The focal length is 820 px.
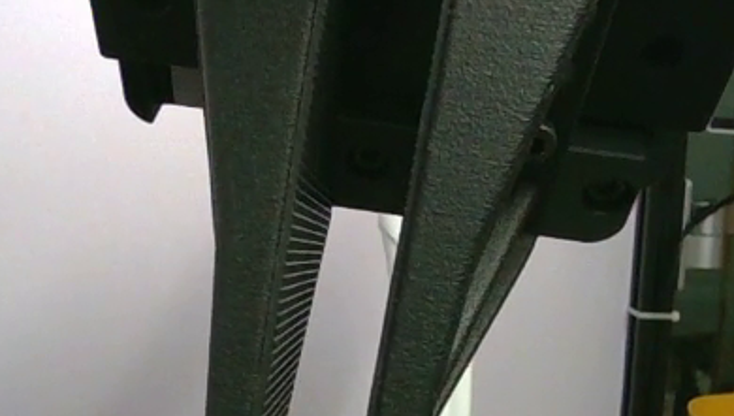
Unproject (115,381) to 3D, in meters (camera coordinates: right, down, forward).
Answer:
(-0.236, 0.162, 0.740)

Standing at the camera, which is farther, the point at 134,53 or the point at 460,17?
the point at 134,53

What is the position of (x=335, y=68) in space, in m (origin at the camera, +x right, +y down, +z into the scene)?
(-0.004, -0.016, 0.095)

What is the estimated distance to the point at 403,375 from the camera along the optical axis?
0.091m

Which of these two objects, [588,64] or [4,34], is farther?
[4,34]

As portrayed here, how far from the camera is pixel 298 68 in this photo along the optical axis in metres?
0.088

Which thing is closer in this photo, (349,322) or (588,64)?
(588,64)

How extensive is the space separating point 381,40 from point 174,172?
2.166 feet

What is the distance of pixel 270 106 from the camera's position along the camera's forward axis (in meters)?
0.089

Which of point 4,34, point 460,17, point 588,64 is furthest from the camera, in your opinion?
point 4,34

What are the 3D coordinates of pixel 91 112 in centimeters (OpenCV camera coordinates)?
(-24.7, -8.5, 72.3)

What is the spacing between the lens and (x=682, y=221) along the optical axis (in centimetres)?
75.9

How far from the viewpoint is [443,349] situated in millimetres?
90

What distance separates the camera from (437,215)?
0.291ft

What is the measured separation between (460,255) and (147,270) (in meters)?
0.684

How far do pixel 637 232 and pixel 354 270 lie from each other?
26.1 cm

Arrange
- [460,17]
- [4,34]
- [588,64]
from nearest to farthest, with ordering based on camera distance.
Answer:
[460,17], [588,64], [4,34]

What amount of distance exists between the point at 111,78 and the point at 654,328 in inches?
21.44

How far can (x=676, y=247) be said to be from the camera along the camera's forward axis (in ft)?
2.504

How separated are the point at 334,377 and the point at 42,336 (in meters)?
0.276

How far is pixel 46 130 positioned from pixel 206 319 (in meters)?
0.222

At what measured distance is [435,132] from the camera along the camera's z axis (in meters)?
0.088

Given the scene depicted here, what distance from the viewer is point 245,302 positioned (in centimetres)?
9.1
